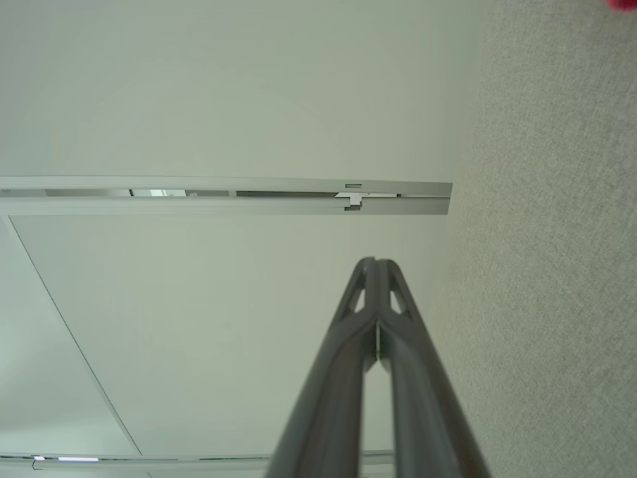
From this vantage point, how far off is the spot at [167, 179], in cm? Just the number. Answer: 64.1
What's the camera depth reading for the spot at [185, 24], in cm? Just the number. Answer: 53.2
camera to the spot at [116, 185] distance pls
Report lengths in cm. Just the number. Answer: 65.3
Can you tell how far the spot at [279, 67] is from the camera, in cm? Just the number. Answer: 54.5
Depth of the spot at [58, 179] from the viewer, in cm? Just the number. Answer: 64.8
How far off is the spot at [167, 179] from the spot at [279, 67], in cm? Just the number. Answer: 27.4
